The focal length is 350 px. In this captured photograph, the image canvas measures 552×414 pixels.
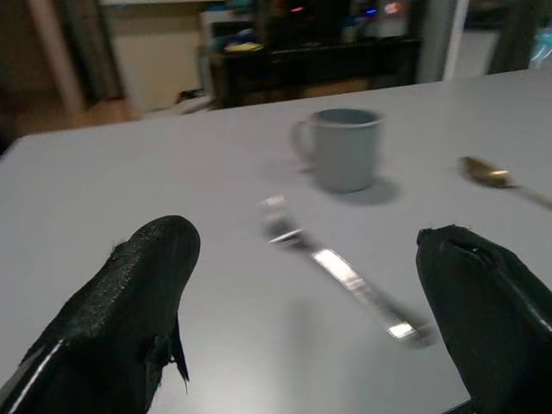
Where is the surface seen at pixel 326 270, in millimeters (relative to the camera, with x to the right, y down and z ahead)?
(37, 49, 272)

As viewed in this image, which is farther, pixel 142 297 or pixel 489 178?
pixel 489 178

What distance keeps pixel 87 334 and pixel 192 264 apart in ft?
0.14

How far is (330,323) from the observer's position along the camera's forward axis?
0.23 meters

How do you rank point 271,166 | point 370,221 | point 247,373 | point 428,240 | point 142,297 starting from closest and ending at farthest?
point 142,297
point 428,240
point 247,373
point 370,221
point 271,166

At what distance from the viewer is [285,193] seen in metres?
0.38

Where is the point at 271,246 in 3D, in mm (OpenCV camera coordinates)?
(-6, 33, 297)

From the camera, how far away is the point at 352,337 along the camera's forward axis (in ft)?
0.72

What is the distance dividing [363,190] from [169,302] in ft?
1.09

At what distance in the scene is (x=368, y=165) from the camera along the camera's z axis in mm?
385

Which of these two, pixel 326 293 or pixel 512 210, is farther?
pixel 512 210

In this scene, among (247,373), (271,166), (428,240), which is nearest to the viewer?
(428,240)

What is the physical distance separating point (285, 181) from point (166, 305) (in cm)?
32.7

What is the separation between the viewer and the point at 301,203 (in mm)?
360

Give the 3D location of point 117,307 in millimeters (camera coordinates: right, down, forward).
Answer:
(-28, 18, 61)

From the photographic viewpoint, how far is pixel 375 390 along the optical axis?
0.19 metres

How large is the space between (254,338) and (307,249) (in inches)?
3.78

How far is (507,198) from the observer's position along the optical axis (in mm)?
362

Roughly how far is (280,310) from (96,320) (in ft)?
0.62

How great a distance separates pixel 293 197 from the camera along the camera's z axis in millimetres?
370

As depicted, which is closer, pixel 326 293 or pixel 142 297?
pixel 142 297

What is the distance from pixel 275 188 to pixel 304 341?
19.7cm

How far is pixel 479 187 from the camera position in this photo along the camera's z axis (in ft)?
1.26
